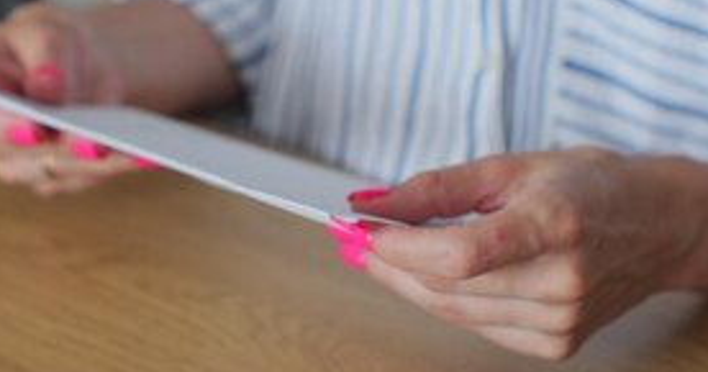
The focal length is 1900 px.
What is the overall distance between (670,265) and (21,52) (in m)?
0.38

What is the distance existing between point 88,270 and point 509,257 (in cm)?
23

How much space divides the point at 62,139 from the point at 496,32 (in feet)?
0.90

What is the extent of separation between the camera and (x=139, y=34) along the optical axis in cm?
115

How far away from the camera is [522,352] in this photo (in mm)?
827

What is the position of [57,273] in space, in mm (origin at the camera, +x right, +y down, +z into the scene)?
(-142, 42, 903)

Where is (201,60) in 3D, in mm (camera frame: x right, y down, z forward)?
(-95, -79, 1183)

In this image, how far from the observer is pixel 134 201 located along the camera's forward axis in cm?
99

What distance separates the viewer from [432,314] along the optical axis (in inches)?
33.9

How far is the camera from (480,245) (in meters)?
0.76

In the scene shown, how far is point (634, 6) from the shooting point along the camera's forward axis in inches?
41.3

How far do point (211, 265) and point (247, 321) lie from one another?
0.21 feet

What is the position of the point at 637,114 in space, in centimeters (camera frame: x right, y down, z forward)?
(16, -4, 108)

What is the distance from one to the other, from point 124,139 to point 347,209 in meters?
0.14

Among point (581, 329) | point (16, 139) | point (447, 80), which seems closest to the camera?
point (581, 329)

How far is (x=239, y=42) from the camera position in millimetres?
1212

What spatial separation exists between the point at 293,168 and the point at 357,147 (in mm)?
313

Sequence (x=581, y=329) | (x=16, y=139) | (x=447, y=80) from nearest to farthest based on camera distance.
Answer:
(x=581, y=329)
(x=16, y=139)
(x=447, y=80)

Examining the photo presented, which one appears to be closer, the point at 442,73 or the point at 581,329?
the point at 581,329

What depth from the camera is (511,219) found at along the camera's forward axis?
2.55 ft

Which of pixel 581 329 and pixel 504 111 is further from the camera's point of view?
pixel 504 111

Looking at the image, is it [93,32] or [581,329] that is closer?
[581,329]

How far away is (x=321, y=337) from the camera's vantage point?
0.85 metres
